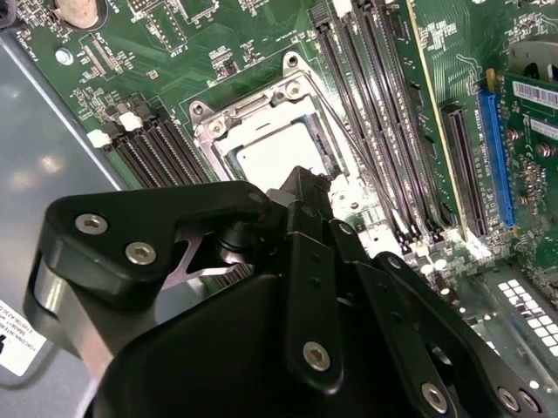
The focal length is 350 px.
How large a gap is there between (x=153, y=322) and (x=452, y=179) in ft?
0.519

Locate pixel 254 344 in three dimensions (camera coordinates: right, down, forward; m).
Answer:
(-0.005, 0.028, 0.069)

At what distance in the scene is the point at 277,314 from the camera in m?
0.076

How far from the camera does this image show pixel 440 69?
0.588 ft

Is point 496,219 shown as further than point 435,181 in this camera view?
Yes

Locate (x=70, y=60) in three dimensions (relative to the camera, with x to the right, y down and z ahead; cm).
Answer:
(-10.6, -7.5, 17.4)

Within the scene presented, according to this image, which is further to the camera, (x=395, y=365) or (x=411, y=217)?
(x=411, y=217)

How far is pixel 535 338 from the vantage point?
0.658ft

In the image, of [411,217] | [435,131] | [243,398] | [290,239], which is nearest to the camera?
[243,398]

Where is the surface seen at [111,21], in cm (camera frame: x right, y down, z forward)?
(-8.1, -9.1, 16.6)

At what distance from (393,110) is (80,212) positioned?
16.4 cm

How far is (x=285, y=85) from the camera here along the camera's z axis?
6.93 inches

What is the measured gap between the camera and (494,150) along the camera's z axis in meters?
0.196

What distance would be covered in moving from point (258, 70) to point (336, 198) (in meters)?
0.086

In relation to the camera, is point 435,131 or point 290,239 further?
point 435,131

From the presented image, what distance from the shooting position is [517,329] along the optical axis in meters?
0.211

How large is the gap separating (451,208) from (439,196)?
14mm

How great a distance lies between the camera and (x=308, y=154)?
7.62 inches

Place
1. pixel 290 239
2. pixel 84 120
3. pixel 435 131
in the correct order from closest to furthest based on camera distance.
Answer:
pixel 290 239
pixel 435 131
pixel 84 120

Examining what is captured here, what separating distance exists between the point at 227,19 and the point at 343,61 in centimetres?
6.0

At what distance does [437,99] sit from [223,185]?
0.139 metres

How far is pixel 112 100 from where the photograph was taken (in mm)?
185

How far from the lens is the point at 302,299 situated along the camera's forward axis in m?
0.076
